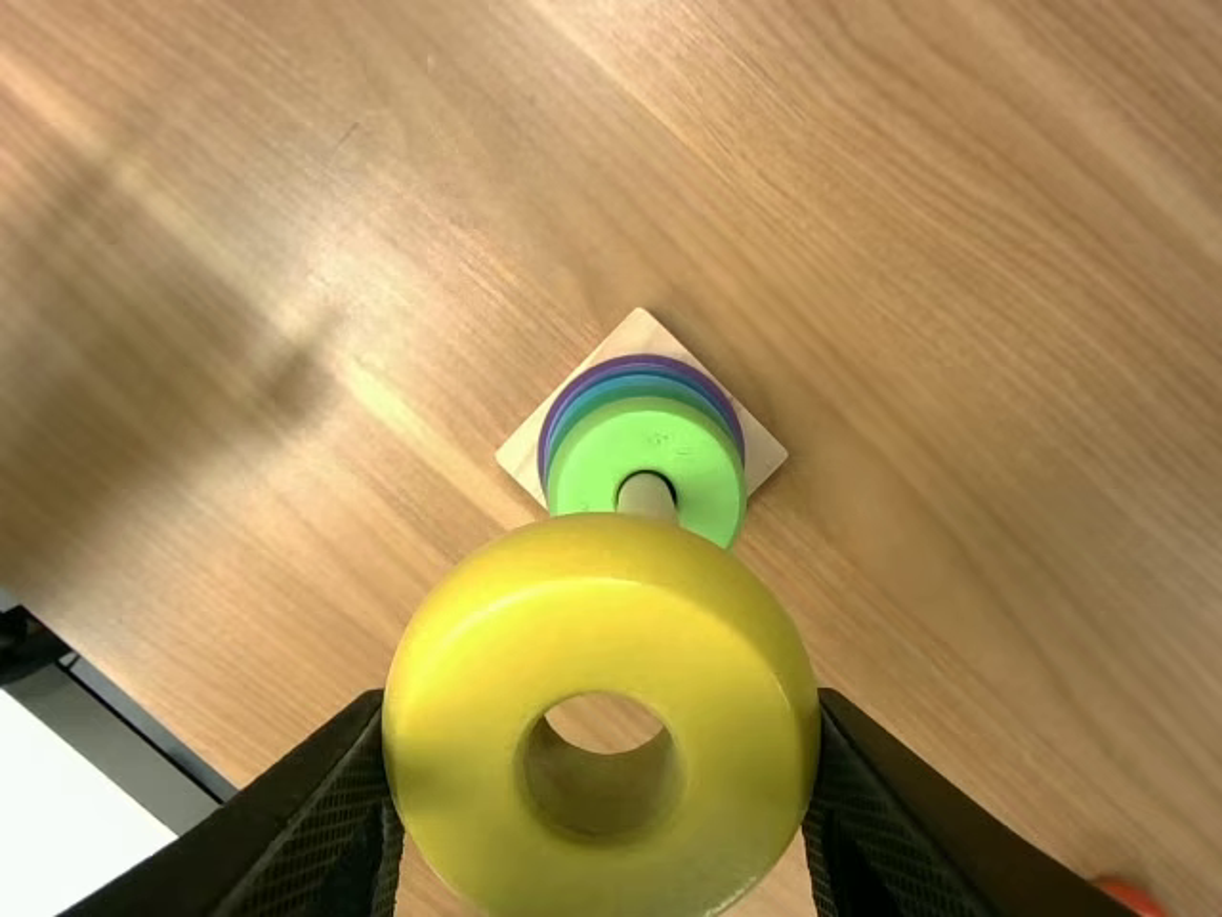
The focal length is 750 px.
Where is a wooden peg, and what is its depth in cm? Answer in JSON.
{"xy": [648, 497], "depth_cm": 18.2}
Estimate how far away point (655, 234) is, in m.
0.301
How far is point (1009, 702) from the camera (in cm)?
32.1
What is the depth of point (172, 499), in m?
0.321
